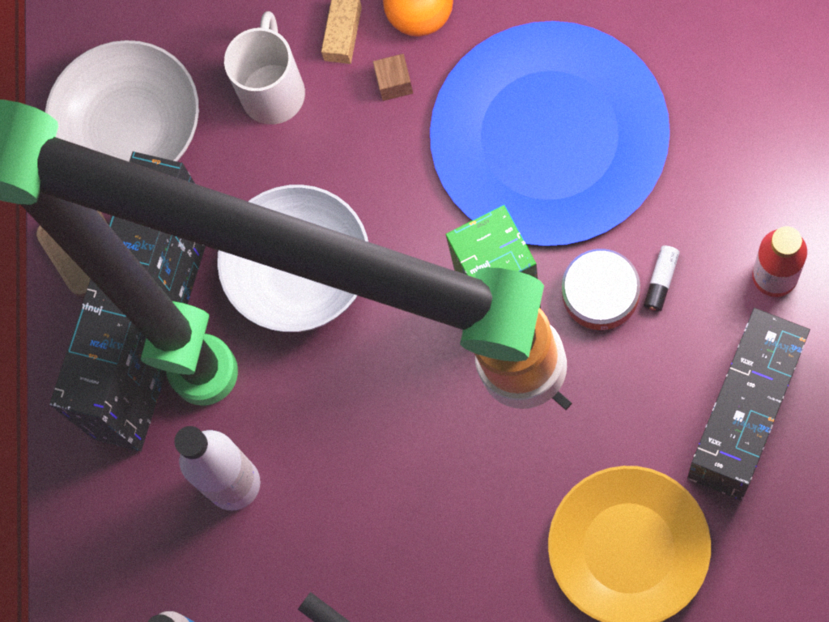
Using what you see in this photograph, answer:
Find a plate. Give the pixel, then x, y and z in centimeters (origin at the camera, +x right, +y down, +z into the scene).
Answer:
(629,545), at (22.8, 24.9, 197.9)

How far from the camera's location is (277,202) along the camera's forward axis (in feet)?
6.834

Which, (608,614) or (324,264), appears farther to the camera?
(608,614)

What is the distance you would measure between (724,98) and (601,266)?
25.3 cm

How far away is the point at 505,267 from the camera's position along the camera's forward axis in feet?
6.138

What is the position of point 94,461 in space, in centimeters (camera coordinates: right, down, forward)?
(-35.4, 16.6, 206.2)

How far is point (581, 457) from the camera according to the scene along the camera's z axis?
2013 millimetres

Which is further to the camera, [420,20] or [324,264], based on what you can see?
[420,20]

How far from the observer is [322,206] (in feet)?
6.831

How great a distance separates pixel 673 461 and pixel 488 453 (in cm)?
19.8

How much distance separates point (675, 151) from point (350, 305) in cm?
40.4

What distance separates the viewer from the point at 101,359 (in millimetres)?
1905

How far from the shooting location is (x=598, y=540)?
1984 mm

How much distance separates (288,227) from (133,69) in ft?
2.574

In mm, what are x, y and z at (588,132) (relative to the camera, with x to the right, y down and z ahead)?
(197, -202, 2108)

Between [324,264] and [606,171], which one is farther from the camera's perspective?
[606,171]

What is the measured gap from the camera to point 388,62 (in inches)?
83.38

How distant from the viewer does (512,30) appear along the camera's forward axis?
7.015ft

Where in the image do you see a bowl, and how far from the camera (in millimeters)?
(126,101), 2170 millimeters
